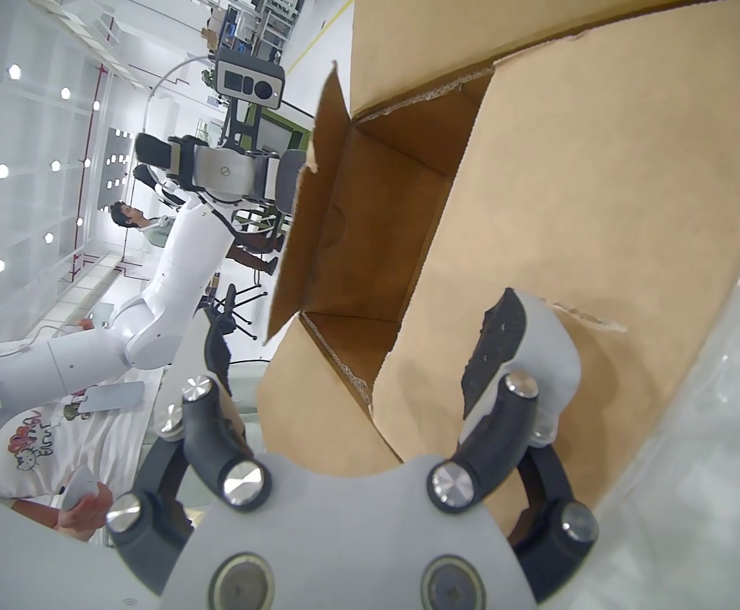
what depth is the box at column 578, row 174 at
Somewhere near 10 centimeters.
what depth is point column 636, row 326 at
Somewhere near 8 centimeters.
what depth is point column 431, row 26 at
Somewhere near 17 centimeters.
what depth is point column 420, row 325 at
Somewhere near 16 centimeters.
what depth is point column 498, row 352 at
Somewhere near 9 centimeters.
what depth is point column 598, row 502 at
Somewhere near 9 centimeters.
